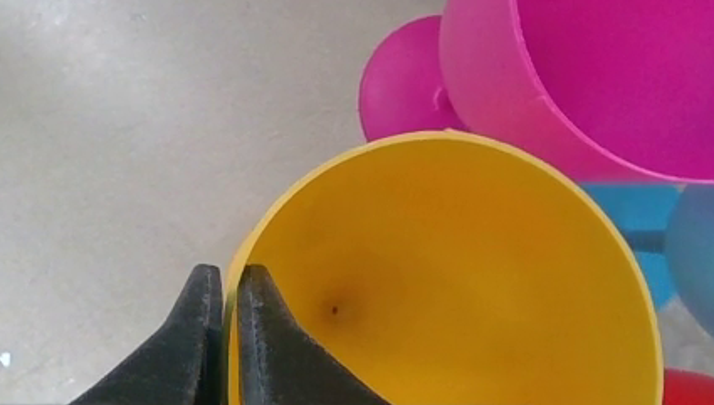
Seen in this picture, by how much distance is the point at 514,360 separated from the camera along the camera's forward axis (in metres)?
0.171

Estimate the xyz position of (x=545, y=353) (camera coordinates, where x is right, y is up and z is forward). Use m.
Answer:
(0.039, -0.032, 0.163)

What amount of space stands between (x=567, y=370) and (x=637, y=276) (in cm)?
3.0

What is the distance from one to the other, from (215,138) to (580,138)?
0.181 metres

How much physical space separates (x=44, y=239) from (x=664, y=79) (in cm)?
23.0

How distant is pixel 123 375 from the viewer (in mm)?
86

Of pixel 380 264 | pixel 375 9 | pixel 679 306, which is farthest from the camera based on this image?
pixel 679 306

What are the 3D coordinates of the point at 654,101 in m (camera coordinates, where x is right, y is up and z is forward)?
(0.085, 0.029, 0.227)

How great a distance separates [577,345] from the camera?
0.507 ft

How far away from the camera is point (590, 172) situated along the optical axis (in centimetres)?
16.5

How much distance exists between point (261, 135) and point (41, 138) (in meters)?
0.092

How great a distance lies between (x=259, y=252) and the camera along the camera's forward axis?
0.443ft

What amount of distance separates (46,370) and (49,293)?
3.2cm

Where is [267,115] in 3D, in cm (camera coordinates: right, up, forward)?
(-3.8, 3.7, 30.6)

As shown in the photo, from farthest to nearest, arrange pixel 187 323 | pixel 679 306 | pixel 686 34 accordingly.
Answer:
pixel 679 306
pixel 686 34
pixel 187 323

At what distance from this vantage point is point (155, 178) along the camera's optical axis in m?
0.296

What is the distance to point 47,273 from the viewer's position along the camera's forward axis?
0.939 feet

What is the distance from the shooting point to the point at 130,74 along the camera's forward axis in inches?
11.61

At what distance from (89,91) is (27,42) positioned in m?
0.033

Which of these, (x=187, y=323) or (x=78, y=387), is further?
(x=78, y=387)

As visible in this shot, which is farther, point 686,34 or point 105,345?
point 105,345

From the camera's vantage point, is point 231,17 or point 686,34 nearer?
point 686,34

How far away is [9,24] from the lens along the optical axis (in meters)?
0.285
